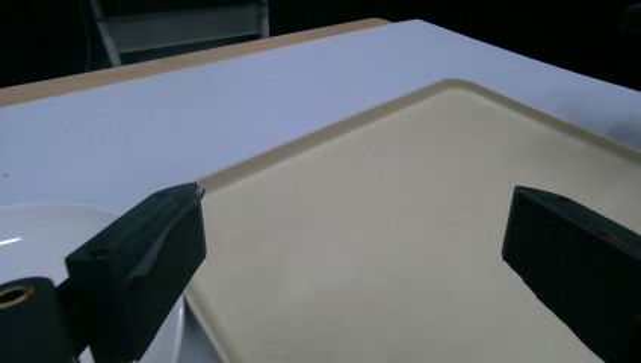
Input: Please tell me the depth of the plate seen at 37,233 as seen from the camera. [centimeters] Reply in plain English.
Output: Depth: 20 cm.
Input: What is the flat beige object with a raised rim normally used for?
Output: It is normally used for carrying or holding items such as food and dishes.
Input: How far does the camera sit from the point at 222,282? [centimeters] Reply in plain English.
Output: Estimated at 18 cm.
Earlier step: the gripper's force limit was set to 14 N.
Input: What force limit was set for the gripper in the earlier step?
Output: 14 N
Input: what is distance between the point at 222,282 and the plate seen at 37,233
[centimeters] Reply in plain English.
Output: ~12 cm
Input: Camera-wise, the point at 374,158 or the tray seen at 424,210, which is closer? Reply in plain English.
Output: Pretty sure it's the tray seen at 424,210.
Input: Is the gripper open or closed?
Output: Open
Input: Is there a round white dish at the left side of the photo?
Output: Yes, part of a round white dish is visible at the left.
